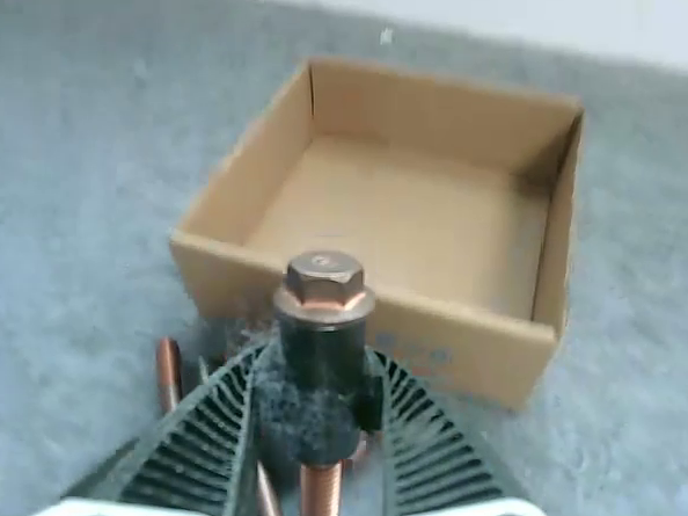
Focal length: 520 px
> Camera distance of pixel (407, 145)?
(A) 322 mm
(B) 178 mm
A
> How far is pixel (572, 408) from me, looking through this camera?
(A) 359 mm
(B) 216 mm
B
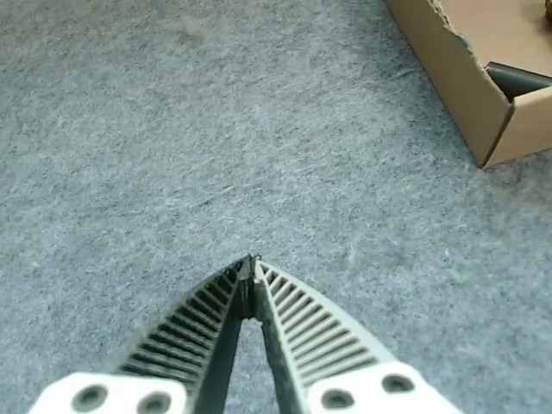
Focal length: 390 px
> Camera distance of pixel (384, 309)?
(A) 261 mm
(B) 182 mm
B
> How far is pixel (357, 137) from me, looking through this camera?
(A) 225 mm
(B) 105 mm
A
